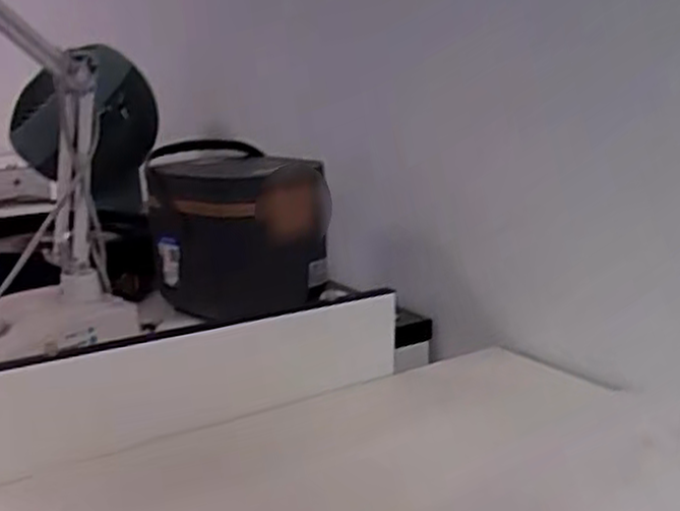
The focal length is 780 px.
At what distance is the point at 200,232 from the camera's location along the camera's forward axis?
2.987ft

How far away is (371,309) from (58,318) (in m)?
0.307

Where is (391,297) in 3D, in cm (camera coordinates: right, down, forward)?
(5.1, 4.2, 76.9)

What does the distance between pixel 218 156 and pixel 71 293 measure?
0.281 m

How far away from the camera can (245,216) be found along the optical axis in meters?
0.894

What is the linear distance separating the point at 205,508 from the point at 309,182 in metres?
0.398

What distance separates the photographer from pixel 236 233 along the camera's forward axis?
0.915 m

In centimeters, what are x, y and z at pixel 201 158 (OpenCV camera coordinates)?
(-17.9, -12.6, 101.5)

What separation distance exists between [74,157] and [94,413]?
0.264 meters

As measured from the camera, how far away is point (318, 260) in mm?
976

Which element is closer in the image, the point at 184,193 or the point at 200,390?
the point at 200,390

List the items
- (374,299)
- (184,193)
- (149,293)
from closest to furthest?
(374,299)
(184,193)
(149,293)

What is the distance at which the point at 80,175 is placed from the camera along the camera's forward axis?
806 mm

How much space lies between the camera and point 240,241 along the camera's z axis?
92.5cm

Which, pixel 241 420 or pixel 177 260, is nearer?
pixel 241 420

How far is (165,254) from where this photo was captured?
0.949 metres

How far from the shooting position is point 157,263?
1.006m

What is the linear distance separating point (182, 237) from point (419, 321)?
0.302 m

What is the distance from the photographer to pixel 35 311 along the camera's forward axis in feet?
2.530

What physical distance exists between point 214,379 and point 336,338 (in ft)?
0.417

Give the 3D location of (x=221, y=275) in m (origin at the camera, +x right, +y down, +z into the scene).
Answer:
(-0.145, 0.024, 0.952)

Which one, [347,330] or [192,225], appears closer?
[347,330]

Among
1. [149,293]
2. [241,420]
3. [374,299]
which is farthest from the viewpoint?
[149,293]
